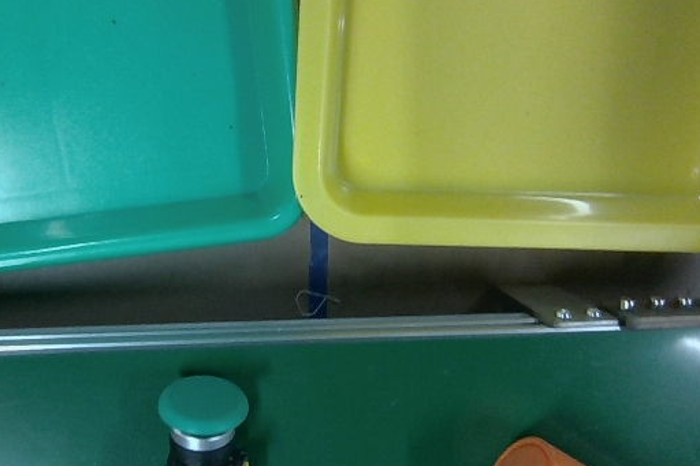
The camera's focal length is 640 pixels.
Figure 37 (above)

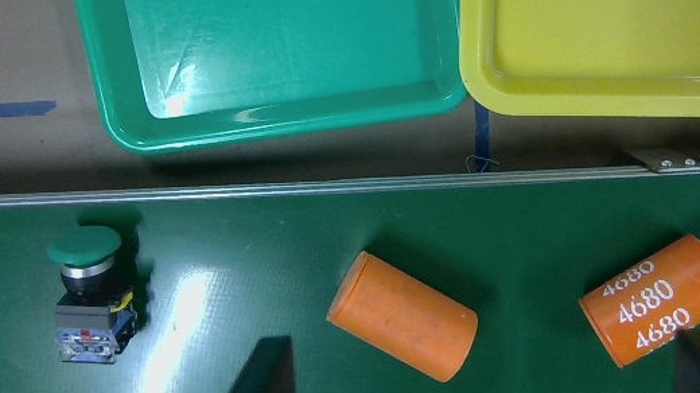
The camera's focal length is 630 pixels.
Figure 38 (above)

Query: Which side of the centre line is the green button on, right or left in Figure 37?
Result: left
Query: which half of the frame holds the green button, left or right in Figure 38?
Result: left
